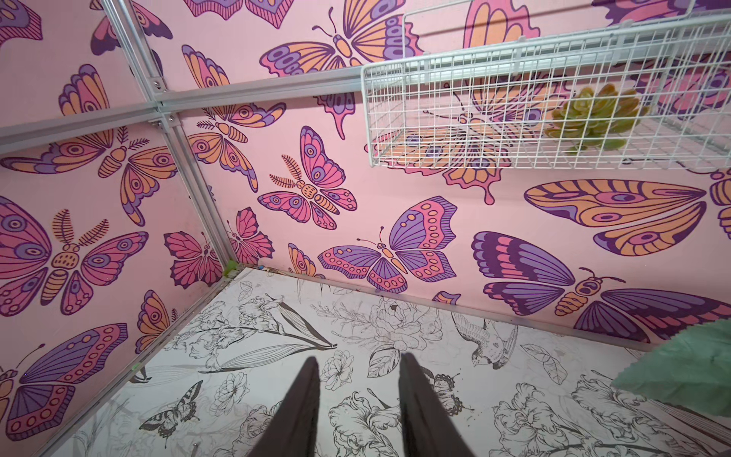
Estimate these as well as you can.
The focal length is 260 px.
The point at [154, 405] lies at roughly 420mm from the camera.
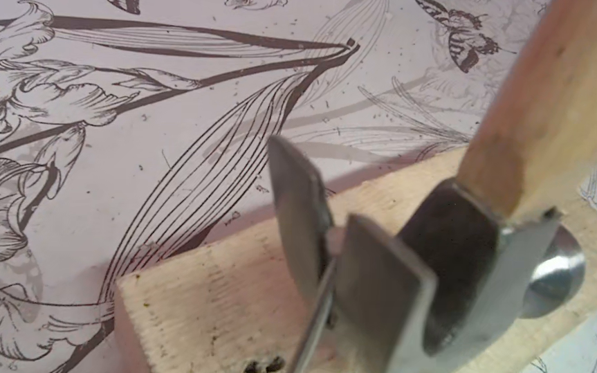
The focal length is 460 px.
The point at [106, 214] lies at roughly 192mm from the camera.
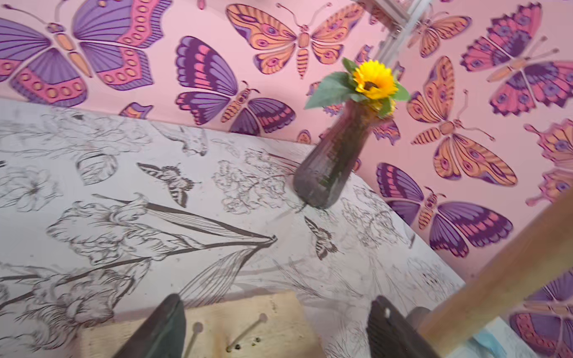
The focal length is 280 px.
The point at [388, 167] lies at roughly 842mm from the camera.
